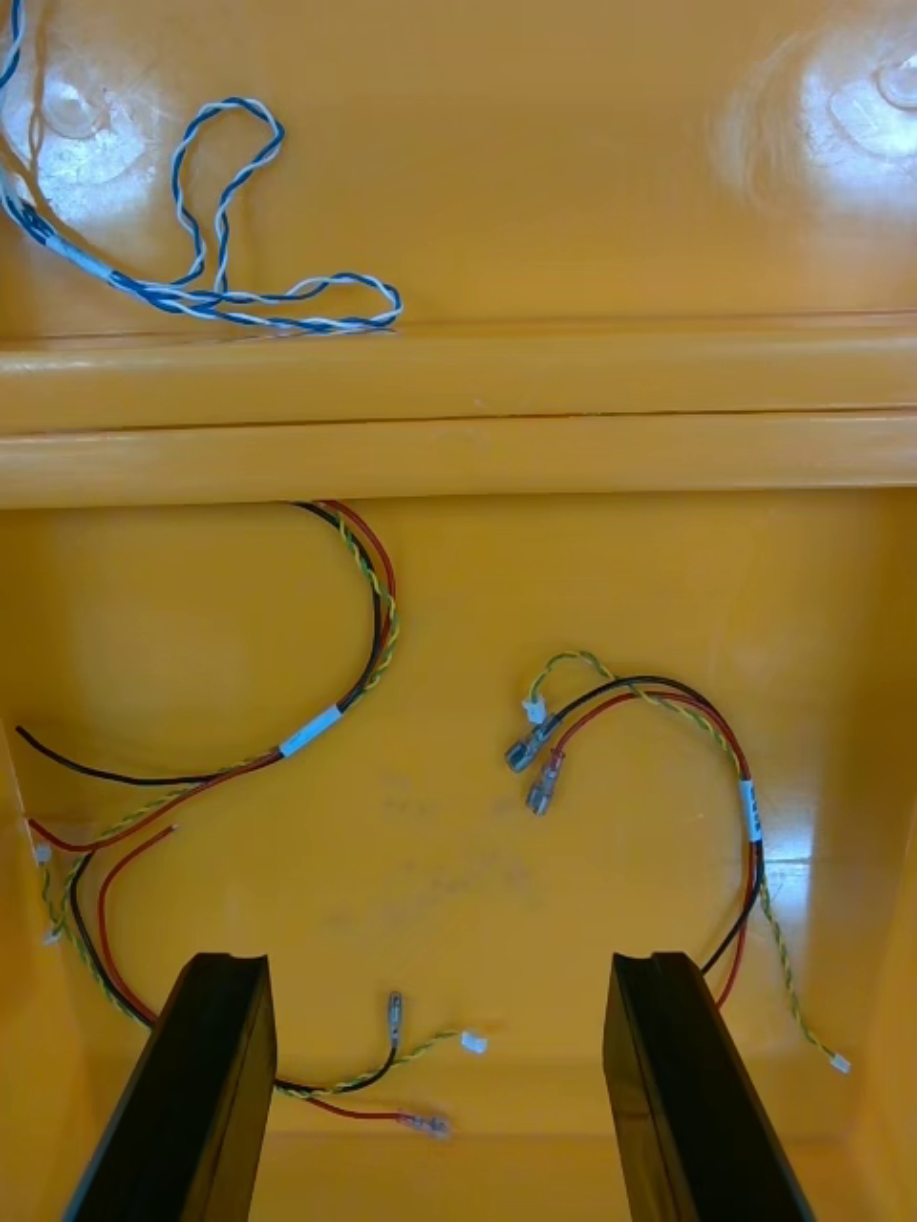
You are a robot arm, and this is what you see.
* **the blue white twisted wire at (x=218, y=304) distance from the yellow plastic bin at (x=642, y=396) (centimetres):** 11.4
